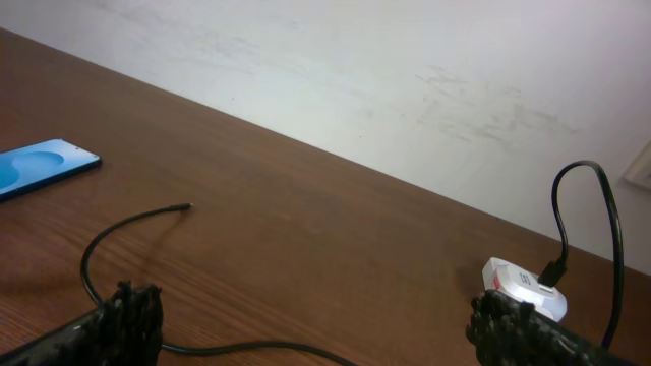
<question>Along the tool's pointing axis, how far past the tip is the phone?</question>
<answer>about 270 millimeters</answer>
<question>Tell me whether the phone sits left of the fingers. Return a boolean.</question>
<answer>true</answer>
